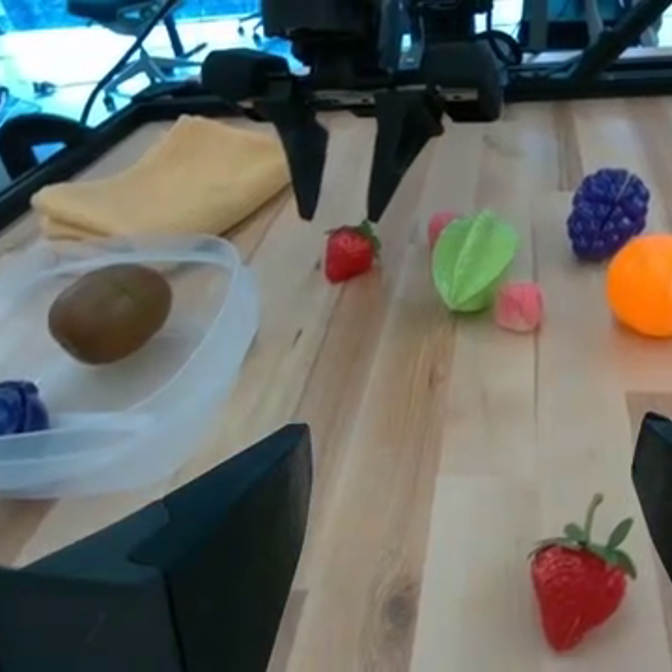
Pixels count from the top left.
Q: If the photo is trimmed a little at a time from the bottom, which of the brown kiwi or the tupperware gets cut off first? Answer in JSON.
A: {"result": "the tupperware"}
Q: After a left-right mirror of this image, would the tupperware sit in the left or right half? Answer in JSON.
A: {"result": "right"}
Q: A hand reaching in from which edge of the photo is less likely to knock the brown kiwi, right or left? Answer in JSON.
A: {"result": "right"}
